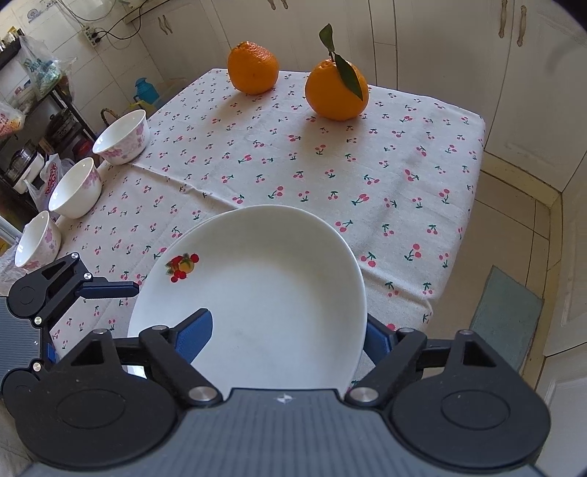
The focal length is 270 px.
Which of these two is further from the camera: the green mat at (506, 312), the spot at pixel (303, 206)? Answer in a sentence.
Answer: The green mat at (506, 312) lies farther out.
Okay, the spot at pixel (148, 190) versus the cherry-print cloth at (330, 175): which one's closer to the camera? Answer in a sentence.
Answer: The cherry-print cloth at (330, 175) is closest.
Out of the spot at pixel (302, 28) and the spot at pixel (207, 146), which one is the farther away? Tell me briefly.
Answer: Looks like the spot at pixel (302, 28).
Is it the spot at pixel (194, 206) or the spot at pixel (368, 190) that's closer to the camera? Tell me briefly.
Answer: The spot at pixel (368, 190), I think.
